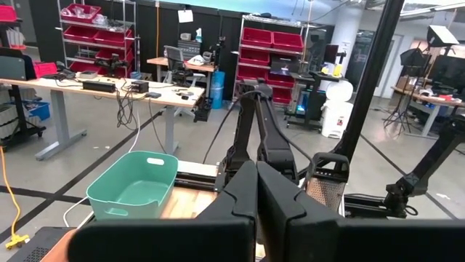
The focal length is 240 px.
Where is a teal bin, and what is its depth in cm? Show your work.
Pixel: (129, 192)
Endpoints: (88, 186), (173, 184)
Size in pixels = √((173 − 88)² + (186 − 184)²) = 85 px
Physical size ≈ 27.4 cm
Depth = focal length × physical size ÷ size in pixels = 240 × 27.4 ÷ 85 = 77.4 cm
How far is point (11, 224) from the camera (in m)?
1.614
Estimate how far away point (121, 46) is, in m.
4.325
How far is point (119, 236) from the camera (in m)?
0.035
